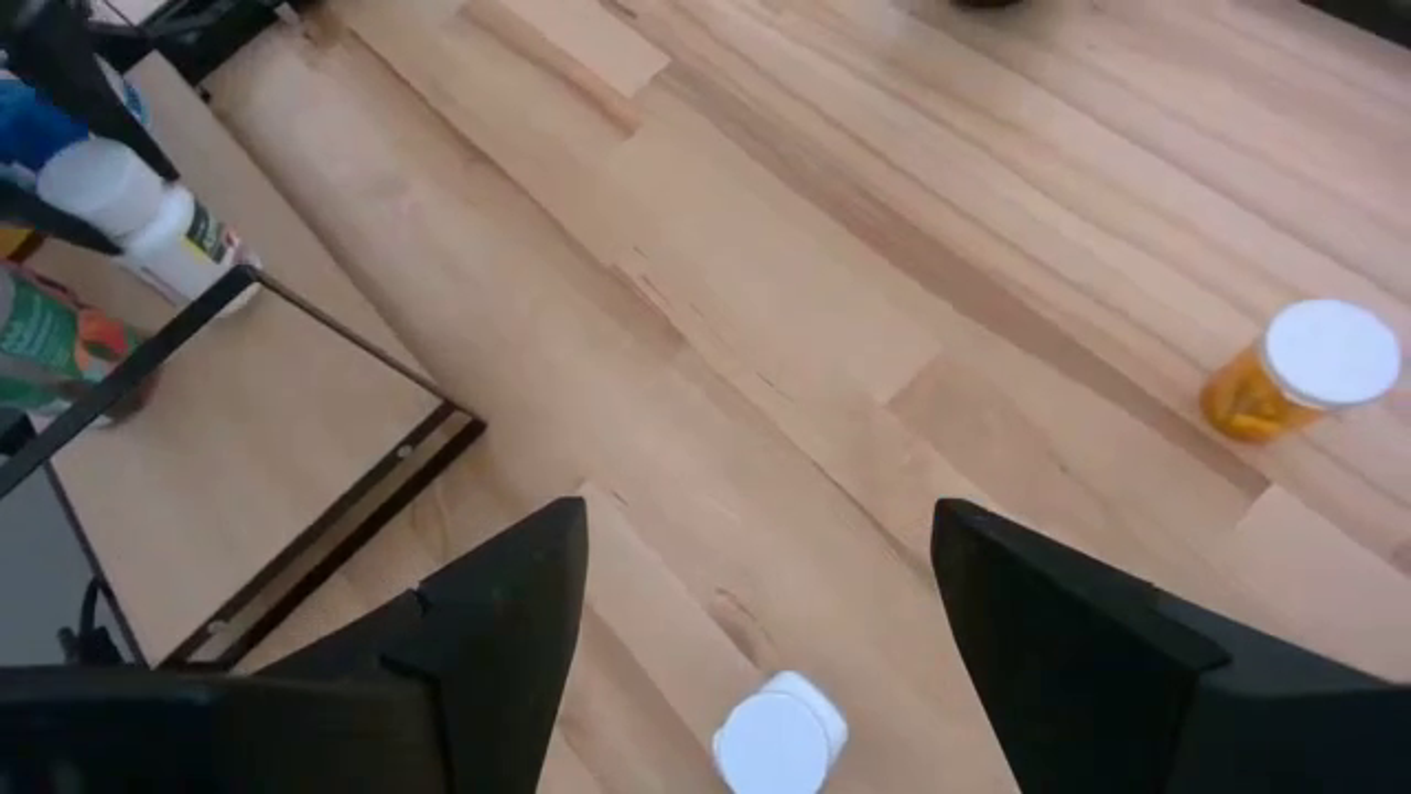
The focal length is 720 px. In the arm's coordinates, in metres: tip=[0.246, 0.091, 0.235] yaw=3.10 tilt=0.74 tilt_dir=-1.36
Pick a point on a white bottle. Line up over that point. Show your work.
White bottle: at (100, 184)
Where the gripper would land: (839, 622)
Offset right in the image ≈ -0.310 m
Offset up in the image ≈ 0.184 m
Image right, in the arm's axes = (cos(yaw), sin(yaw)) = (cos(3.10), sin(3.10)) = (-0.999, 0.042)
Image up, in the arm's axes = (-sin(yaw), cos(yaw)) = (-0.042, -0.999)
Move = offset right × image right + offset up × image up = -0.310 × (-0.999, 0.042) + 0.184 × (-0.042, -0.999) = (0.302, -0.197) m
Goal = tip + move = (0.246, 0.091) + (0.302, -0.197) = (0.548, -0.106) m
Distance to move = √(0.302² + (-0.197)²) = 0.361 m
Lined up before moving (within 0.02 m)? 0.361 ≥ 0.02, so no
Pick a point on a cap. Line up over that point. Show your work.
Cap: at (1330, 345)
Where the gripper would land: (839, 622)
Offset right in the image ≈ 0.200 m
Offset up in the image ≈ 0.098 m
Image right, in the arm's axes = (cos(yaw), sin(yaw)) = (cos(3.10), sin(3.10)) = (-0.999, 0.042)
Image up, in the arm's axes = (-sin(yaw), cos(yaw)) = (-0.042, -0.999)
Move = offset right × image right + offset up × image up = 0.200 × (-0.999, 0.042) + 0.098 × (-0.042, -0.999) = (-0.204, -0.090) m
Goal = tip + move = (0.246, 0.091) + (-0.204, -0.090) = (0.042, 0.001) m
Distance to move = √((-0.204)² + (-0.090)²) = 0.223 m
Lined up before moving (within 0.02 m)? 0.223 ≥ 0.02, so no
